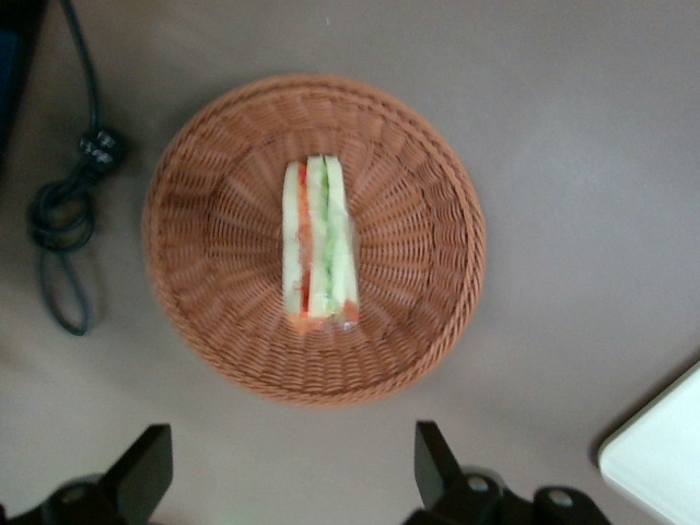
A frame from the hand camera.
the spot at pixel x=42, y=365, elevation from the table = 0.0 inches
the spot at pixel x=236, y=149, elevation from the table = 1.0 inches
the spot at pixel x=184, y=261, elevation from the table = 1.4 inches
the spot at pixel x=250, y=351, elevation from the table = 1.3 inches
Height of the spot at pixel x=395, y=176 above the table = 0.7 inches
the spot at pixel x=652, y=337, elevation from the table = 0.0 inches
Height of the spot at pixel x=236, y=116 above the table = 1.5 inches
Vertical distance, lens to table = 15.6 inches
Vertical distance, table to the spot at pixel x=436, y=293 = 1.1 inches
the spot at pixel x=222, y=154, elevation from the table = 1.0 inches
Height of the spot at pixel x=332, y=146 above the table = 0.7 inches
